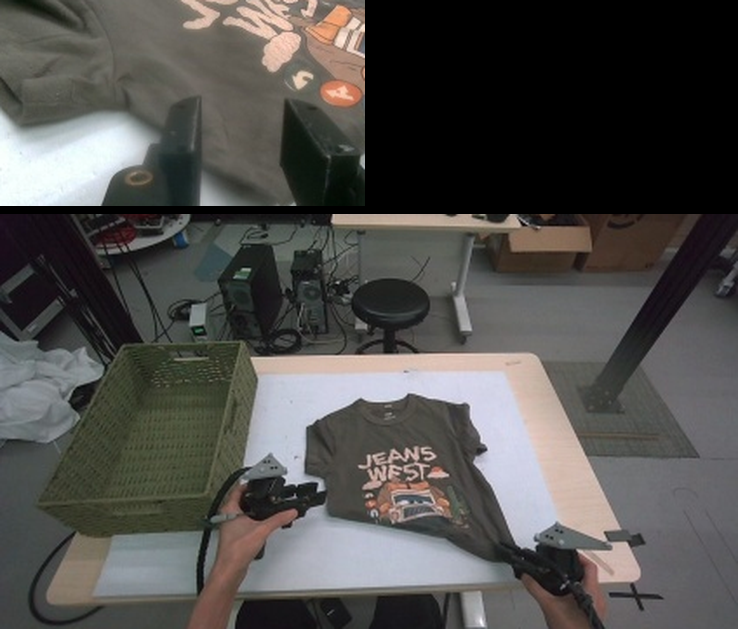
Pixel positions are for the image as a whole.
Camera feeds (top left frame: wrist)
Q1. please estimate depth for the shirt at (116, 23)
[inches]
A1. ~7.5 inches.

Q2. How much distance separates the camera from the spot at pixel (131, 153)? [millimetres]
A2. ~145 millimetres.

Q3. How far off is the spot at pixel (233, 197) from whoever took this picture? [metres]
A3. ~0.140 metres.

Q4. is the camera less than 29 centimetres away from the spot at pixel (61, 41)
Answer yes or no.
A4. Yes.

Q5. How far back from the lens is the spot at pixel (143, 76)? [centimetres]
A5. ~16.9 centimetres.

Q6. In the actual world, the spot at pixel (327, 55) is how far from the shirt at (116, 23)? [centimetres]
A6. ~12.7 centimetres.

